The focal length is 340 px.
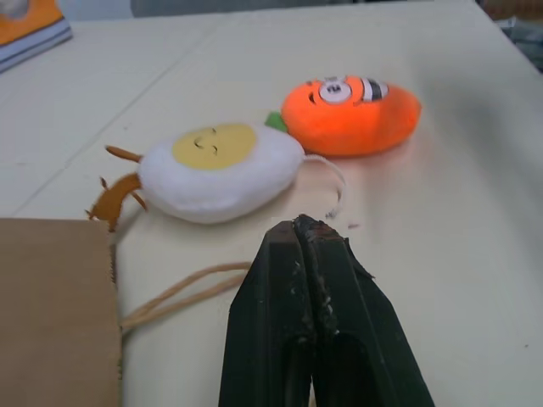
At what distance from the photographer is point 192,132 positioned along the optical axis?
0.653 ft

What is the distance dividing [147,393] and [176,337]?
2.3 cm

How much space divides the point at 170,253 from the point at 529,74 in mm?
336

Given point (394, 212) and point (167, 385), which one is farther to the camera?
point (394, 212)

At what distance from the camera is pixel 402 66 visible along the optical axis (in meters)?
0.334

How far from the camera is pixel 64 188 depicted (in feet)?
0.794

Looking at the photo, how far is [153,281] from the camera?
0.553ft

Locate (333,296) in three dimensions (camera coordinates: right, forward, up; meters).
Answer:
(0.012, 0.063, -0.017)

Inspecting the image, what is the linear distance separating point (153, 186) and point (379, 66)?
10.64 inches

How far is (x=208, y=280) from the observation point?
0.164 metres

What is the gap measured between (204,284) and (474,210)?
0.488 ft

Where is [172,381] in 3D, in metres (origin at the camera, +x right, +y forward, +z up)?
(-0.038, 0.131, -0.069)

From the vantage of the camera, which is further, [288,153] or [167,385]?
[288,153]

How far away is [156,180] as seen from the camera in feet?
0.596

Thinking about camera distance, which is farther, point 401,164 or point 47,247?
point 401,164

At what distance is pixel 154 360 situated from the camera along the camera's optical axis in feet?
0.454

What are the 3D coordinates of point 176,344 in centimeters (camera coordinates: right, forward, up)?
(-3.9, 14.2, -5.9)

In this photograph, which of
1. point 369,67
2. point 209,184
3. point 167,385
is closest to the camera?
point 167,385

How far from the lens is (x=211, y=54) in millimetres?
421

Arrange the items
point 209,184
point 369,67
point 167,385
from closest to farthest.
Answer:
1. point 167,385
2. point 209,184
3. point 369,67

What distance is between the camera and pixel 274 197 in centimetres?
20.8

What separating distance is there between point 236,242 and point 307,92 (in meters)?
0.106

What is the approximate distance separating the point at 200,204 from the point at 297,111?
89 mm
